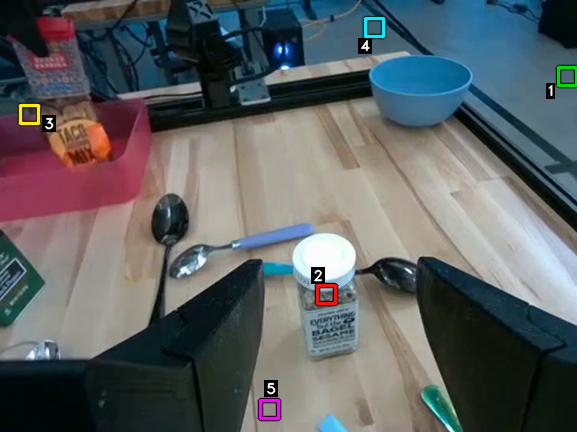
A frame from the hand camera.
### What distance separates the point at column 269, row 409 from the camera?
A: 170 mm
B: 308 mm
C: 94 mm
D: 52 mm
B

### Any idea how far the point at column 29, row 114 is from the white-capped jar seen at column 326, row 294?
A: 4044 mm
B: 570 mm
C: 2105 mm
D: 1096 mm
B

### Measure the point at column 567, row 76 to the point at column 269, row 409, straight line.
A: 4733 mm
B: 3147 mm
B

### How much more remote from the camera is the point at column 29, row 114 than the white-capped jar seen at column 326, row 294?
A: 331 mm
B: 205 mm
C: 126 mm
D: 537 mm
A

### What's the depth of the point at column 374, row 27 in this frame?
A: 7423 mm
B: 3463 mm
B

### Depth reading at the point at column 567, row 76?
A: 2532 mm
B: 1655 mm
A

